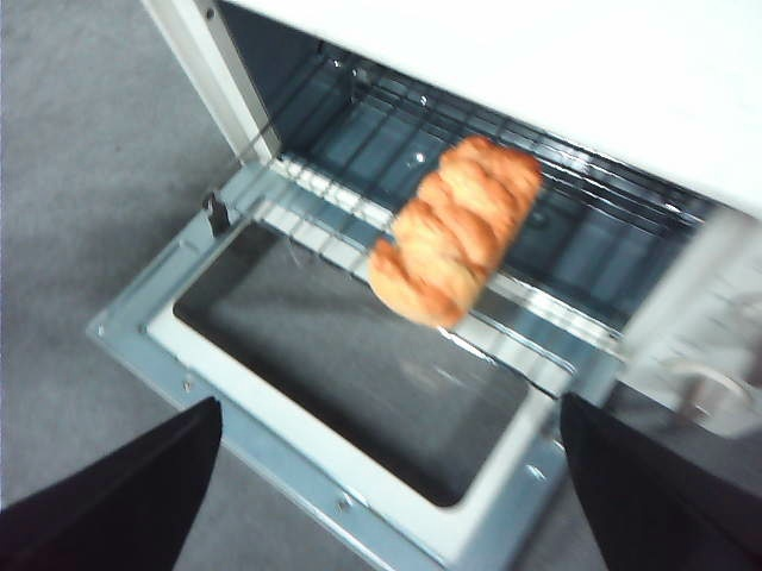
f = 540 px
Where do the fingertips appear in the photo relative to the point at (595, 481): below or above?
above

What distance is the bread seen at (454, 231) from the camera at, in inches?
about 10.3 inches

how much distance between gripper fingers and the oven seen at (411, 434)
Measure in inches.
about 8.9 inches

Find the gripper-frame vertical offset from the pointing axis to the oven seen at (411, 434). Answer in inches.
5.5 inches down

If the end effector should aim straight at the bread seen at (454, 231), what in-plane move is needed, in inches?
1.2 inches to the right / 0.1 inches up

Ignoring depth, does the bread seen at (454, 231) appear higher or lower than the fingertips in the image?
higher

